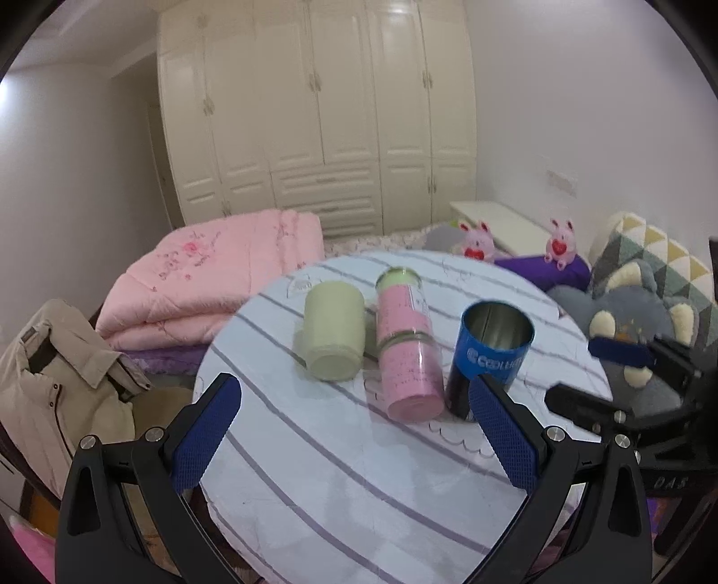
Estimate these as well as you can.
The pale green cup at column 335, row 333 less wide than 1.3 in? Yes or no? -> no
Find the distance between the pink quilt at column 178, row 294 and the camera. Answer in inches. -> 31.5
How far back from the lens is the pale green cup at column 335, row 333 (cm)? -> 29.2
